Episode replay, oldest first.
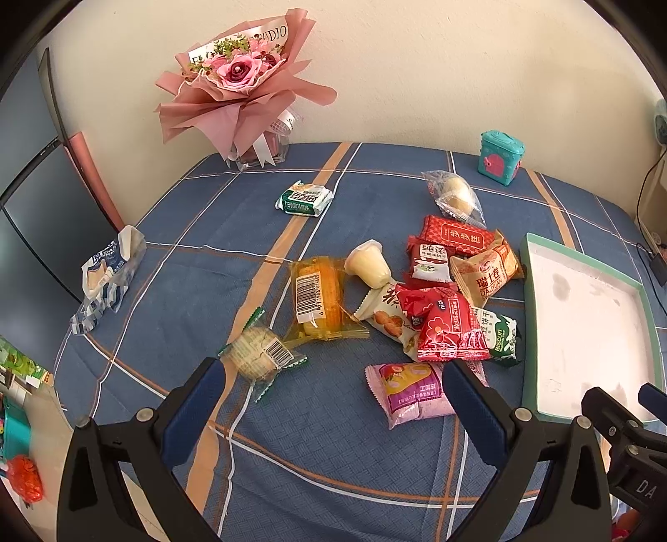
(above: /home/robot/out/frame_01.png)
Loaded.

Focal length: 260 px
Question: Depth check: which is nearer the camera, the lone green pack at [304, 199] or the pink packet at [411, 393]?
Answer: pink packet

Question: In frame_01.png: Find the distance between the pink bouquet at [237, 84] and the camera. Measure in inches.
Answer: 11.3

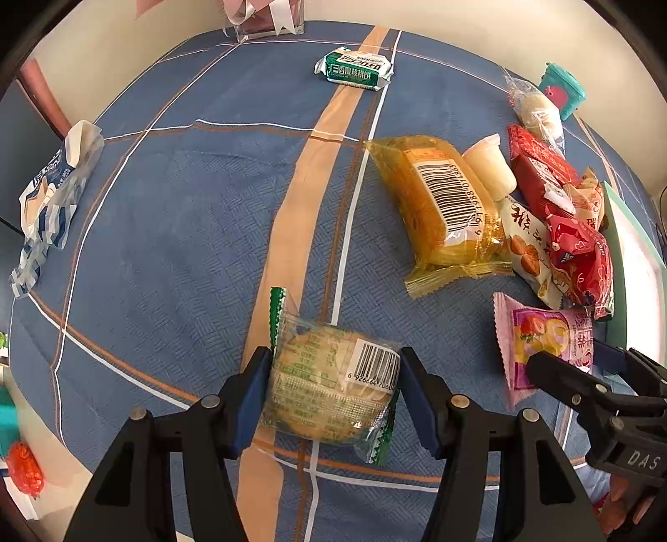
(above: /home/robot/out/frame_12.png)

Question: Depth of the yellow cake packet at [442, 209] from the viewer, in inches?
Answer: 4.1

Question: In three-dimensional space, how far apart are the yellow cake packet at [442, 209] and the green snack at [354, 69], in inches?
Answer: 7.2

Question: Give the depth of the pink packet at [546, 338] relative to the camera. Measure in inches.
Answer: 4.0

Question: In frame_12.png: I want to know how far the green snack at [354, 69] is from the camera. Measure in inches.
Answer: 6.8

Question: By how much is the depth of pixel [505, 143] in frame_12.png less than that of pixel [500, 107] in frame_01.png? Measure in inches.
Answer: 7.3

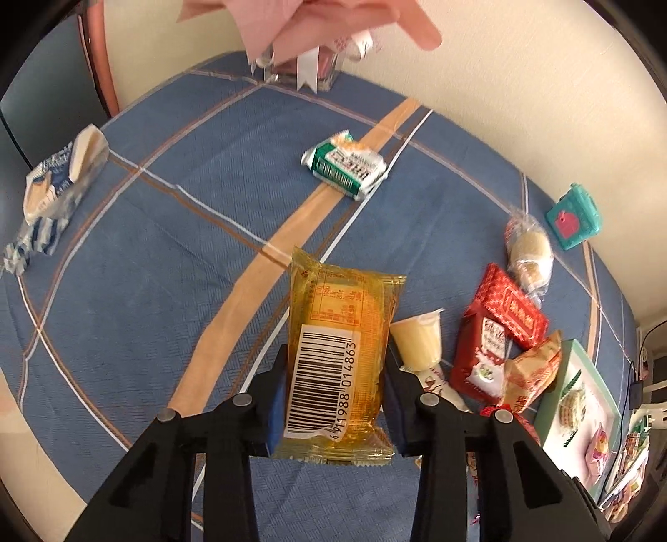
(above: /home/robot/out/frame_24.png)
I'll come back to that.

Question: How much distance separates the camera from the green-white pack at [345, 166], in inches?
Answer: 8.3

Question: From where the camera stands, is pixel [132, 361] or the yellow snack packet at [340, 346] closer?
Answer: yellow snack packet at [340, 346]

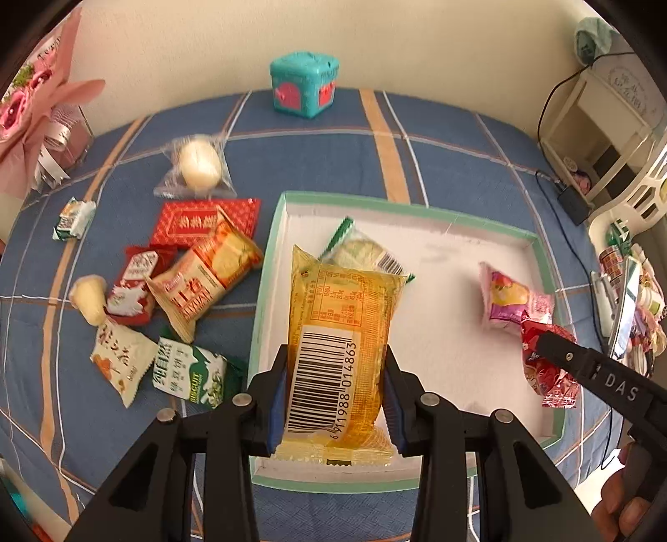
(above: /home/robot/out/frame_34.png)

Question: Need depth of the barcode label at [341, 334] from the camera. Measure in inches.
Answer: 4.0

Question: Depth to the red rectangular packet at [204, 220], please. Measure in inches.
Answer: 8.6

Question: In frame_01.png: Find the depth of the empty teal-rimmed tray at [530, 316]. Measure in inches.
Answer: 8.2

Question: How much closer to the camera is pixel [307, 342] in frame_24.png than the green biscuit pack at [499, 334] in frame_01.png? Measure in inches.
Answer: 3.7

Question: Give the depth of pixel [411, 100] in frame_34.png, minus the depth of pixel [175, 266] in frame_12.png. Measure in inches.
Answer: 8.5

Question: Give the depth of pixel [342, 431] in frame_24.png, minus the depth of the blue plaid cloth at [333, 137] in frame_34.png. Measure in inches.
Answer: -7.7

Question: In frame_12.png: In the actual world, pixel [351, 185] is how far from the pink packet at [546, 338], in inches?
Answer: 6.0

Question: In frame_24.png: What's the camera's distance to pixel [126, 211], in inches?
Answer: 7.3

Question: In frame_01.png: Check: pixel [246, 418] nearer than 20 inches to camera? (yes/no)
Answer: Yes.

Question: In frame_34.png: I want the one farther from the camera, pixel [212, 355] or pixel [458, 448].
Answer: pixel [212, 355]

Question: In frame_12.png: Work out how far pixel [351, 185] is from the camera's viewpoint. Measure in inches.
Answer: 6.2

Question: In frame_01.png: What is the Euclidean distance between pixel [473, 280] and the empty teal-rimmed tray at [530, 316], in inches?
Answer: 3.1

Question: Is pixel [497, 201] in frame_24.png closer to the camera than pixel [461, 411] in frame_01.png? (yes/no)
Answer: No.

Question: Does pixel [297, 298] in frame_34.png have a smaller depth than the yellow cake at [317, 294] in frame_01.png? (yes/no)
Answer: Yes.

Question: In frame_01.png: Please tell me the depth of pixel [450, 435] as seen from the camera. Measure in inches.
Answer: 6.8

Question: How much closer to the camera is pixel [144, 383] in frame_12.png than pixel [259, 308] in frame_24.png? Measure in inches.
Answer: 2.3

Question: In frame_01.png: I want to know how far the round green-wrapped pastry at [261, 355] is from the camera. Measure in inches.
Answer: 8.7

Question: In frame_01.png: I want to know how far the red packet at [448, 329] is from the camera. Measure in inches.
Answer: 6.9

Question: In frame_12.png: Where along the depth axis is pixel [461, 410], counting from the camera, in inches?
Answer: 2.7

